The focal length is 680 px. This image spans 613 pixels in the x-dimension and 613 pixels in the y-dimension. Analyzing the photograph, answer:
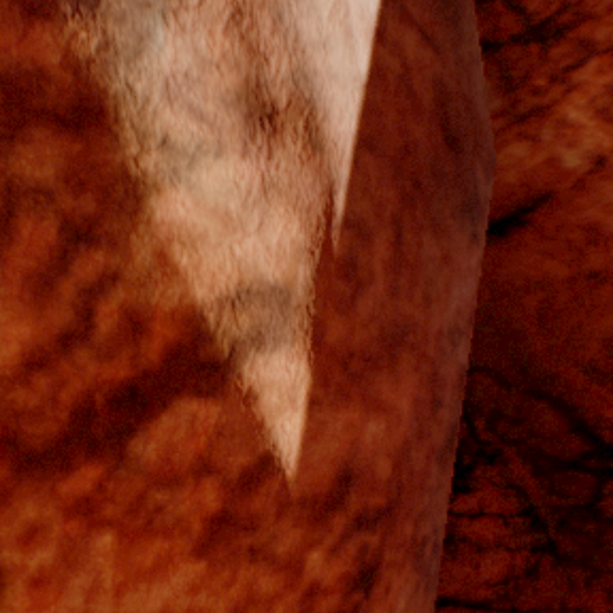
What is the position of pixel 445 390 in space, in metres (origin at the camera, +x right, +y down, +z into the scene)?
(0.76, 0.51, 4.05)

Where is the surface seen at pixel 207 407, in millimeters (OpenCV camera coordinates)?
(-338, 345, 2251)

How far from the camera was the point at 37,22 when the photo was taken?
1738mm

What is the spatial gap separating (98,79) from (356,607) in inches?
96.6

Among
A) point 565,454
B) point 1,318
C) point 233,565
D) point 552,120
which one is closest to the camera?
point 1,318

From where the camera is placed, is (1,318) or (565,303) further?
(565,303)

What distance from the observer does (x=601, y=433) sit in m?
6.97

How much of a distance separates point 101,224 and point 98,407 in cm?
54

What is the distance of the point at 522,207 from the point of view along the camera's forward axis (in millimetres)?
6765

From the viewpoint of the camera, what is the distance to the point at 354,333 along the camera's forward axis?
10.1 feet

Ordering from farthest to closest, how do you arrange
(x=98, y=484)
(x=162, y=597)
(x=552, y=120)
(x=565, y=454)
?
(x=565, y=454)
(x=552, y=120)
(x=162, y=597)
(x=98, y=484)

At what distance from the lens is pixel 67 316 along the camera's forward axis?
6.15 ft

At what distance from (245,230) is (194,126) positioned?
0.38 metres

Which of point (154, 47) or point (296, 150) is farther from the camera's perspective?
point (296, 150)

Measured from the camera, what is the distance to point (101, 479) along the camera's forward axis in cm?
201

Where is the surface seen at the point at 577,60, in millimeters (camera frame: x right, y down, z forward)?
(2088, -1880, 6460)

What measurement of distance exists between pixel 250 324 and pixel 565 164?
482 centimetres

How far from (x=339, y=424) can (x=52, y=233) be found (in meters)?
1.55

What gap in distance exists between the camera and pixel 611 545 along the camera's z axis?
7.20 m

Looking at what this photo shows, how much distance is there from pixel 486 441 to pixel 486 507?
0.74 m

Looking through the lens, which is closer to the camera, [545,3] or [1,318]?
[1,318]

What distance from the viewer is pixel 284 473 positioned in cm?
254

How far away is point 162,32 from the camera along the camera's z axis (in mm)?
2095
